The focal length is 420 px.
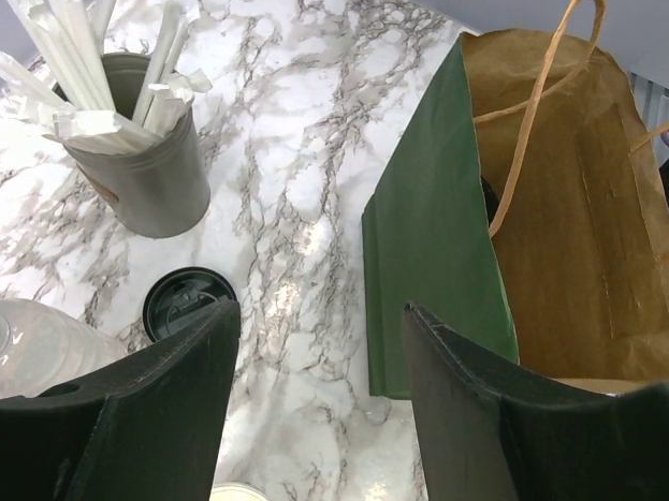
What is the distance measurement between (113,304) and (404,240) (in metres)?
0.304

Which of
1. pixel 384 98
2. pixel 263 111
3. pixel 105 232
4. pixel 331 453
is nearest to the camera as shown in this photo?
pixel 331 453

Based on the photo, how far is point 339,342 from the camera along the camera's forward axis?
0.452m

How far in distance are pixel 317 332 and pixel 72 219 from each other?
0.292 metres

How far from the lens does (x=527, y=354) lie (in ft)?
1.108

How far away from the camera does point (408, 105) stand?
1.926 feet

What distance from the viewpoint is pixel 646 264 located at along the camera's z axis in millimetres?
243

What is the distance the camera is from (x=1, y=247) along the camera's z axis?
1.417ft

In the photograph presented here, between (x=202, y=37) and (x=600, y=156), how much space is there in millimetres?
515

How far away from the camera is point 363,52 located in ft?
2.004

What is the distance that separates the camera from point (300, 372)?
1.423 ft

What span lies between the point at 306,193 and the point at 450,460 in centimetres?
44.3

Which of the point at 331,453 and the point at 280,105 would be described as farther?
the point at 280,105

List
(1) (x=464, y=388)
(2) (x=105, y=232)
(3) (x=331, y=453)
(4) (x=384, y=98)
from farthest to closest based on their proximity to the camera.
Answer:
(4) (x=384, y=98) → (2) (x=105, y=232) → (3) (x=331, y=453) → (1) (x=464, y=388)

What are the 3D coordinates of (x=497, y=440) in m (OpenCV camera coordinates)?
(0.024, 0.028, 0.061)

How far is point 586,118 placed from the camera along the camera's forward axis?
0.300 meters

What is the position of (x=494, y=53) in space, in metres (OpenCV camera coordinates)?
(0.109, -0.134, 0.285)

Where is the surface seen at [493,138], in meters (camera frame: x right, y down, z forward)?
(0.130, -0.092, 0.344)

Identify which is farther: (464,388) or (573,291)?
(573,291)

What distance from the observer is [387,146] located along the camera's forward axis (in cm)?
55.6

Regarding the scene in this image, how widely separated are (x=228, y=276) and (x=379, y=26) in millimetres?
446

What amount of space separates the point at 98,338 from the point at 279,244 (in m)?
0.209

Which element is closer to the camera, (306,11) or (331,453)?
(331,453)
